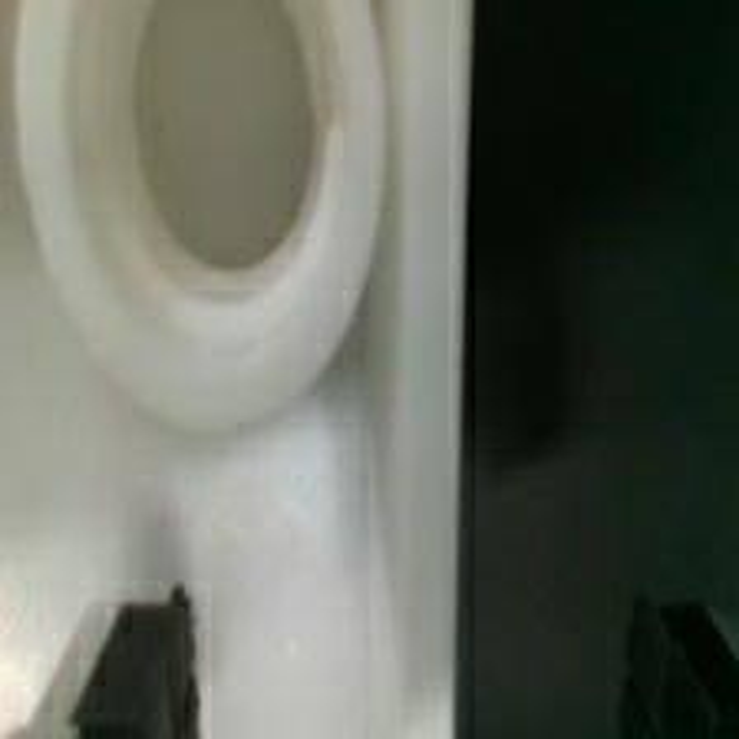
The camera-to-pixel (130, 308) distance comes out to 0.07 m.
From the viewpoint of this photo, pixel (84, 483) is 0.08 m away.
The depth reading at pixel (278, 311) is 0.08 m.
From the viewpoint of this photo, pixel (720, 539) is 0.12 m away.
